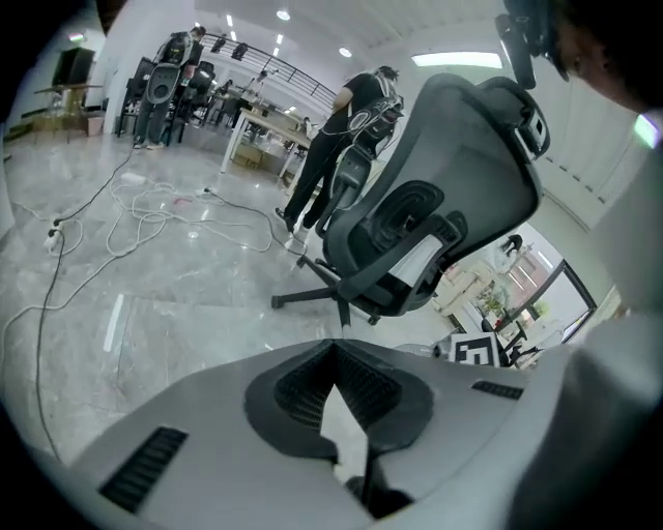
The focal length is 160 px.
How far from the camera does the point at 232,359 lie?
0.448 m

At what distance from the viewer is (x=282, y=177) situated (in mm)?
2519

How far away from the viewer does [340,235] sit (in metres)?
0.473

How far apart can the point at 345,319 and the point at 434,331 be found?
4.450ft

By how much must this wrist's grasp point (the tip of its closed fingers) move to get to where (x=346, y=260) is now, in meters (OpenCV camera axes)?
(0.039, -0.064, 0.367)

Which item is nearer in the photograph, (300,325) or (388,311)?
(388,311)

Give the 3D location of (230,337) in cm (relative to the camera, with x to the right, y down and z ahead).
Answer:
(-37.9, 28.1, 49.8)

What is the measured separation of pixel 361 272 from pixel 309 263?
55.6 centimetres

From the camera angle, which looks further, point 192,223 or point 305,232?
point 305,232

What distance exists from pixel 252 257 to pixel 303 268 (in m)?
0.341

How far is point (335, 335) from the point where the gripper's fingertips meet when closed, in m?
0.749

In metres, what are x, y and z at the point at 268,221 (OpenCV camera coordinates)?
(-0.532, -0.366, 1.258)

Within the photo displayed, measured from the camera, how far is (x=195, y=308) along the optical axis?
19.00 inches

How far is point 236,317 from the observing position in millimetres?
571

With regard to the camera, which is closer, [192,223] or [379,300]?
[379,300]

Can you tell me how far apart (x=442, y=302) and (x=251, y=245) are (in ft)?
8.033

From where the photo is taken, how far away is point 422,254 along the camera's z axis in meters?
0.412

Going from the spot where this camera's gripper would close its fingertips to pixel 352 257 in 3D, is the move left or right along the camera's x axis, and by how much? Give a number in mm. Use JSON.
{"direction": "right", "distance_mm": 58}

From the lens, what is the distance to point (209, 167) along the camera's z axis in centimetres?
138.9

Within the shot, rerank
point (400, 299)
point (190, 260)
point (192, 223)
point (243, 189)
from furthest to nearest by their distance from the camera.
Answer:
point (243, 189)
point (192, 223)
point (190, 260)
point (400, 299)

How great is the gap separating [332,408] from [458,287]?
222.3 cm

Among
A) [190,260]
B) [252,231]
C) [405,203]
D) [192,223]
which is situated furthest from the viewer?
[252,231]

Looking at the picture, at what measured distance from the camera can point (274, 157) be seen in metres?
2.302

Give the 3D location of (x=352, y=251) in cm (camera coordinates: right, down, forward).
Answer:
(6.7, -3.9, 47.8)

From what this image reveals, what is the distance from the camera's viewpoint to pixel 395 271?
1.438 feet

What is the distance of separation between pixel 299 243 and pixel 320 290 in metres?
0.620

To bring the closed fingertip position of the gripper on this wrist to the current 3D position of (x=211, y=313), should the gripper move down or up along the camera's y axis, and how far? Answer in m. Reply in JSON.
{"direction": "down", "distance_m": 0.143}
